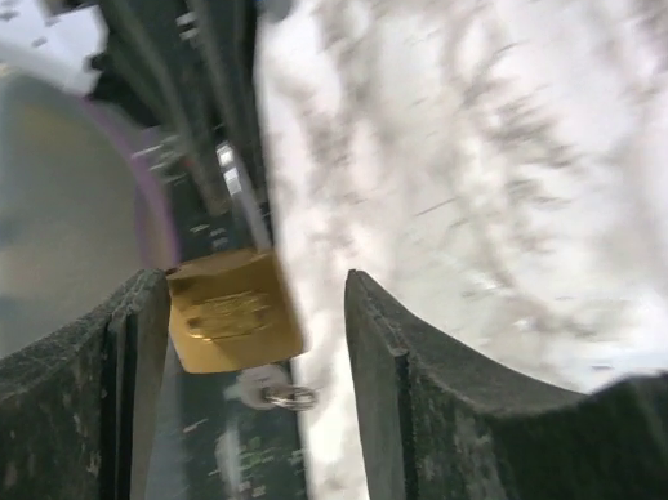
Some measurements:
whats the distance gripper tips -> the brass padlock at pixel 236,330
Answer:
0.015m
